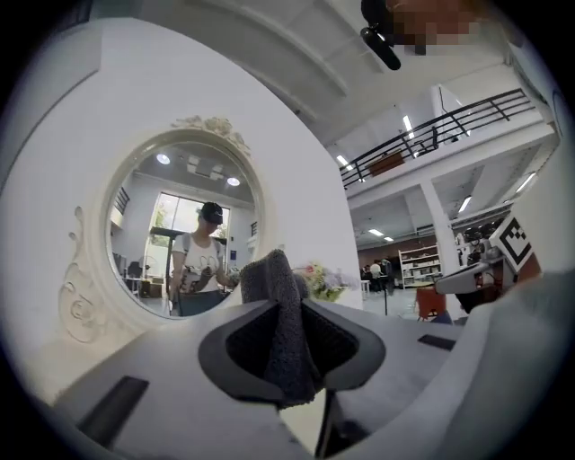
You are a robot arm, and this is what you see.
Which lies at the greater depth: the point at 237,287 or the point at 238,128?
the point at 238,128
Find the distance between the point at 381,150 and the camera. (Unit: inches)
110.3 inches
Looking at this photo, is the point at 278,167 or the point at 294,300 farther from where the picture was taken?
the point at 278,167
depth from camera for the point at 355,260
(Unit: inches)
36.3 inches
What distance is the point at 298,293 from the camera at? (Unit: inches)
4.2 inches
What's the as-the-crow-flies distance from the point at 237,287 to the point at 381,150? (Unit: inches)
166.0 inches
